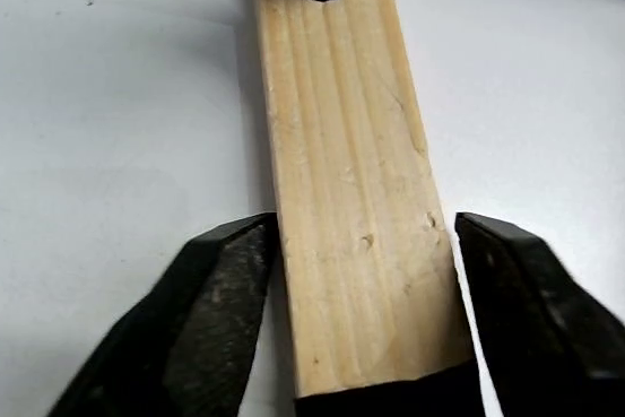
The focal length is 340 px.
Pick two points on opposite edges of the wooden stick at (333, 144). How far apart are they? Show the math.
Physical size ≈ 4.4 cm
Endpoints: (273, 151), (423, 135)
Size in pixels = sqrt((423 - 273)^2 + (151 - 135)^2) = 151 px
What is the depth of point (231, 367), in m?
0.069
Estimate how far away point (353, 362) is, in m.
0.080
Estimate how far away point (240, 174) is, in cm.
10.9
